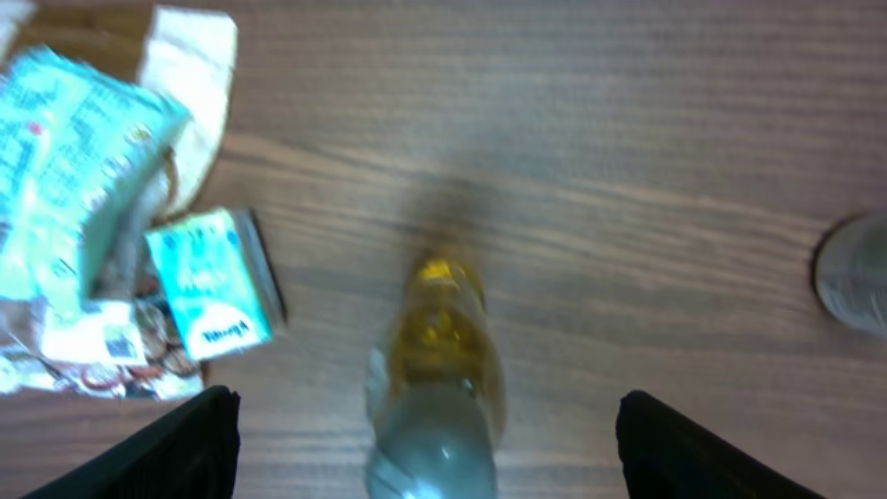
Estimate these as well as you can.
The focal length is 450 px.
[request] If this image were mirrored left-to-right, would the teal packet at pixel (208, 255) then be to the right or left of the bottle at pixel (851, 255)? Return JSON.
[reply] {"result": "right"}
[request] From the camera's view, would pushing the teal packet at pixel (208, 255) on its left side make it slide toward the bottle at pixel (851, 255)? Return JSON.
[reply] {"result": "yes"}
